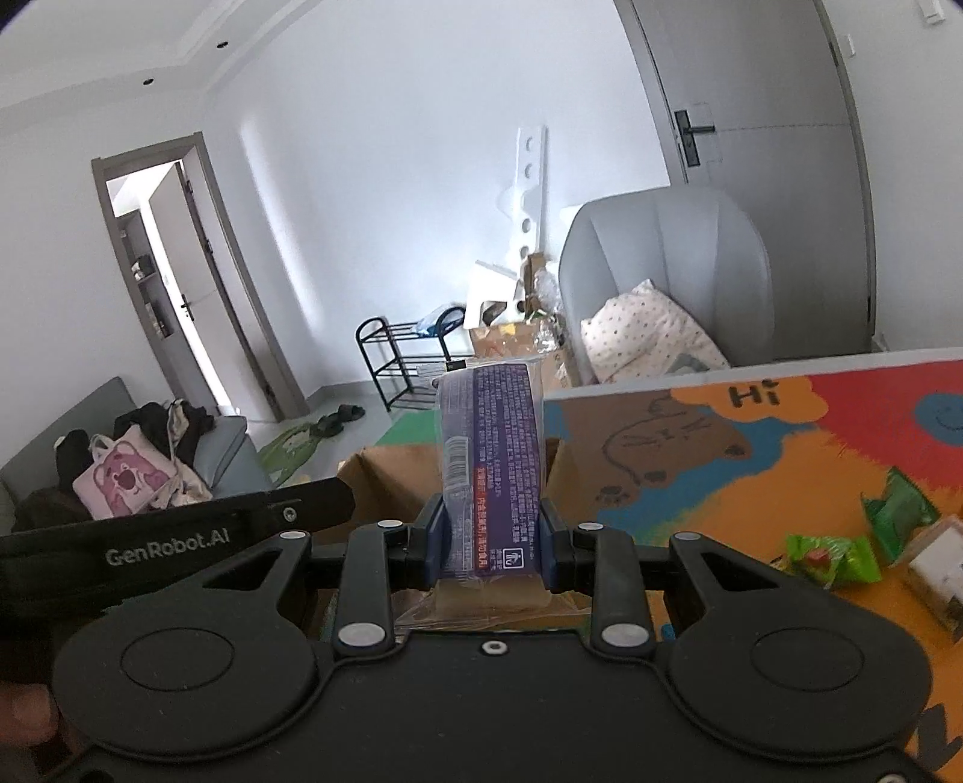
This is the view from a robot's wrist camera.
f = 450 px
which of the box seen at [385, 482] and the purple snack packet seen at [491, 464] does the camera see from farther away box
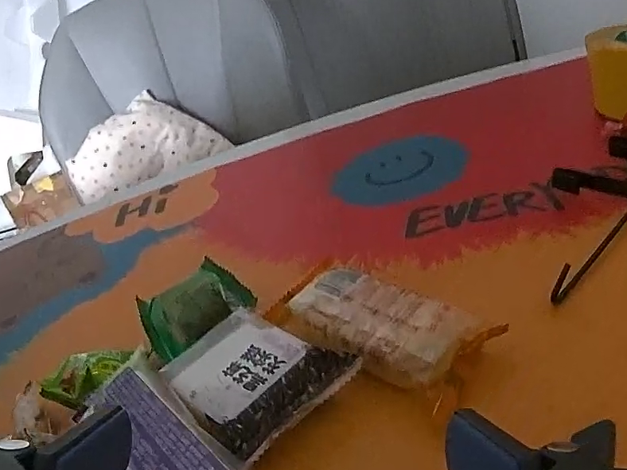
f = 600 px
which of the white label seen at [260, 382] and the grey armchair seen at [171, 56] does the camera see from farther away grey armchair
